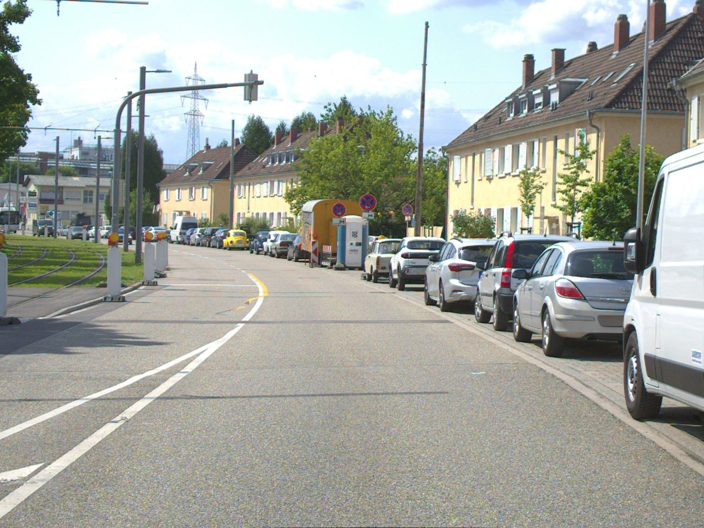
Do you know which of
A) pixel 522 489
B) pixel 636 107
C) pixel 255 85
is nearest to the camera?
pixel 522 489

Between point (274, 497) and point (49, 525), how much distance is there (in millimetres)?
1450

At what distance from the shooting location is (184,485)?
8895mm

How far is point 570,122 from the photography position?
6222 cm

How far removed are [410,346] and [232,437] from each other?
9108 mm

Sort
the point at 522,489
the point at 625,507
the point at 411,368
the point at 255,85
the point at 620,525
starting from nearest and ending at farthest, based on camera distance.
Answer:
the point at 620,525
the point at 625,507
the point at 522,489
the point at 411,368
the point at 255,85

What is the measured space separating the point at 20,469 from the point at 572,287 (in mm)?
10277

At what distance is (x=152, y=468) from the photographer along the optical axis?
944cm

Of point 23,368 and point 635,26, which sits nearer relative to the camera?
point 23,368

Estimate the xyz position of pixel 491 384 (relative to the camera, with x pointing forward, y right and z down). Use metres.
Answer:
(14.79, 1.36, 1.17)

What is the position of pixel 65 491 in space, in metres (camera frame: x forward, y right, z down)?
(8.65, -1.64, 1.30)

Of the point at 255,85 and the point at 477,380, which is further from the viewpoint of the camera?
the point at 255,85

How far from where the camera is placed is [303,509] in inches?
320

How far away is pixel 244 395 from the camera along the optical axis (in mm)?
13695

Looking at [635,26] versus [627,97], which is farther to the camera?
[635,26]

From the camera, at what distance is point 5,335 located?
2136 centimetres

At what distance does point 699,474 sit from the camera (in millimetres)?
9372

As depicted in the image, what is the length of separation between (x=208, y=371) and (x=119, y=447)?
18.8ft

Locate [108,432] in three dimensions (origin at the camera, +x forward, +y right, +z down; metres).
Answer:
(11.03, -1.78, 1.23)

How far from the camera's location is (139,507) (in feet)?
27.1

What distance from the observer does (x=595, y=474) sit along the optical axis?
367 inches

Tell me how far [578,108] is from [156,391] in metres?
50.8

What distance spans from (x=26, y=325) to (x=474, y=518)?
16.8 metres
